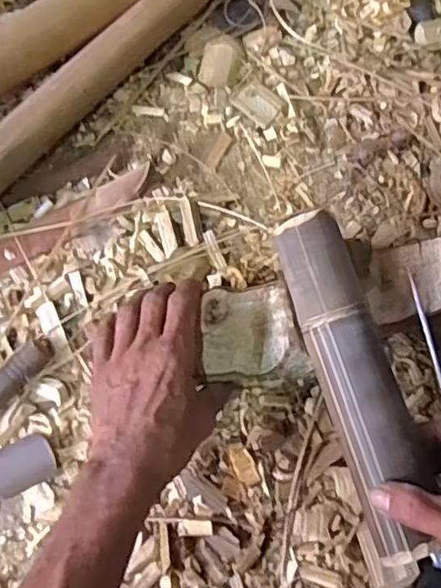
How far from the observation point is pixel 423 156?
60.8cm

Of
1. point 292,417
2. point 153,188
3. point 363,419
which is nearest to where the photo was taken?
point 363,419

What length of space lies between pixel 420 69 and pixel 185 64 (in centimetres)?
25.5

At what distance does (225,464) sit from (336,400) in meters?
0.128

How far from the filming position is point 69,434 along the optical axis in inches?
21.25

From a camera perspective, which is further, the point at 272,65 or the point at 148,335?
the point at 272,65

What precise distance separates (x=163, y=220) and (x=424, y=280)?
0.251 m

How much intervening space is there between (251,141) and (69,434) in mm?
328

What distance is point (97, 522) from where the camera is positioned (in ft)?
1.298

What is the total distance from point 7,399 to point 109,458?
14.5 centimetres

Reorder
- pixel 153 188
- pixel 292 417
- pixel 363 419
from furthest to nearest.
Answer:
pixel 153 188, pixel 292 417, pixel 363 419

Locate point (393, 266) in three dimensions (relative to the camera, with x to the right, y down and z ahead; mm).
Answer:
(154, -25, 533)

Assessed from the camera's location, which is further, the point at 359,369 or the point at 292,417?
the point at 292,417

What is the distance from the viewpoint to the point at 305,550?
51.9 cm

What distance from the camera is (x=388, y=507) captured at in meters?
0.420

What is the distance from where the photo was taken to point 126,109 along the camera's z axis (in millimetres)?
623

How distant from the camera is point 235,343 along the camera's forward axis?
0.509 meters

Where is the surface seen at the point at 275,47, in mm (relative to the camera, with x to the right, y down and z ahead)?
(59, -269, 637)

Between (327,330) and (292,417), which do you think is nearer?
(327,330)

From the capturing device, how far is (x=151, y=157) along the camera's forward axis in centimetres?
61.1

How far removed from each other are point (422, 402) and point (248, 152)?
29.3 centimetres

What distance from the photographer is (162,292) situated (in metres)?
0.492

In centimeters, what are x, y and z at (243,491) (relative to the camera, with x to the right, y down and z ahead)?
(2.0, 16.6, 53.0)
